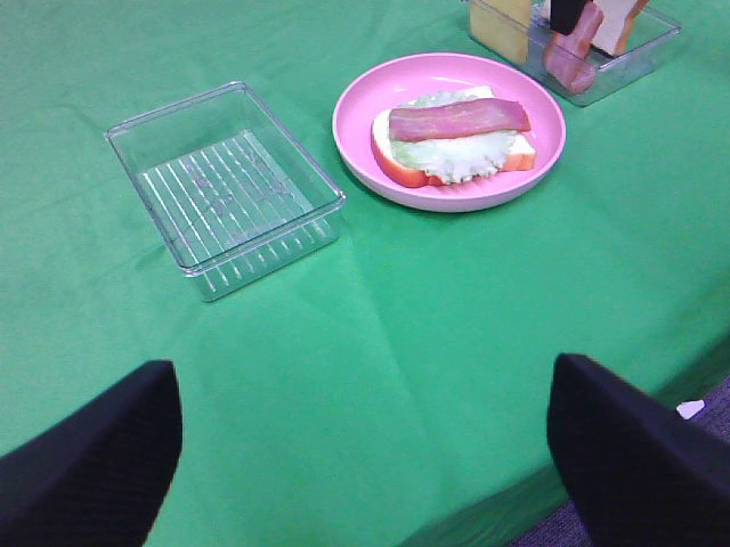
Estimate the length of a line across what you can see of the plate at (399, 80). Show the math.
True size: about 20.7 cm
Opposite edges: (333, 132), (565, 132)
Apparent size = 565 - 333 = 232 px
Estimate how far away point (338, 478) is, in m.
0.345
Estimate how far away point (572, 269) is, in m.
0.442
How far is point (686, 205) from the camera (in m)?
0.482
